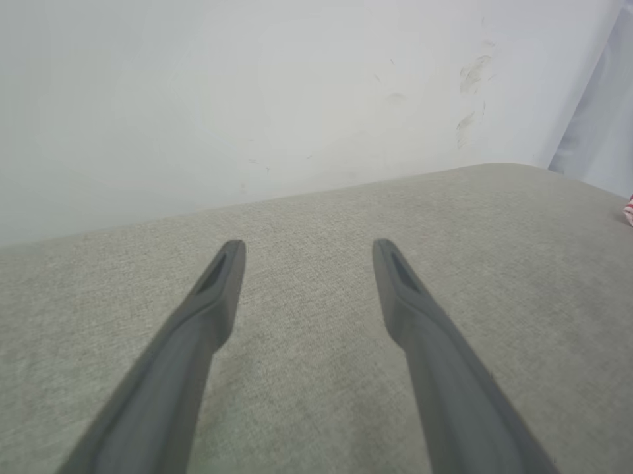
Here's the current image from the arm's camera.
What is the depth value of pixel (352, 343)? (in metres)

About 0.161 m.

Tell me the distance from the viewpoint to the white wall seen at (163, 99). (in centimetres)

The white wall seen at (163, 99) sits about 35.9 cm away.

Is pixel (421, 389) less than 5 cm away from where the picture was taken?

no

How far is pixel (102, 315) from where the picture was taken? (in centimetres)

It's about 16.6 cm away.

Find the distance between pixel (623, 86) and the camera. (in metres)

That's 0.725 m.

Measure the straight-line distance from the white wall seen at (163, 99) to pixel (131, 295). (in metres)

Looks like 0.270 m.

